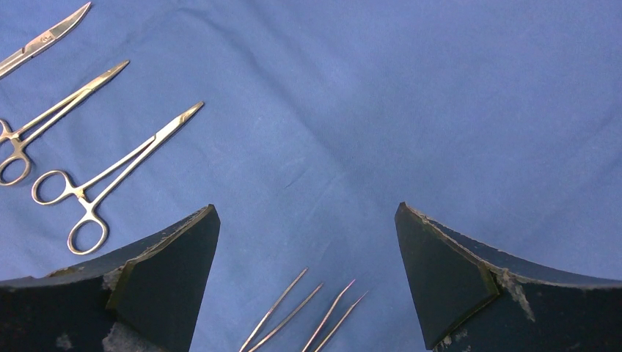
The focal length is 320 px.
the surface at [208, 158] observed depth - 9.3 in
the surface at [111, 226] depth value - 9.0 in
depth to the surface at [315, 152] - 9.3 in
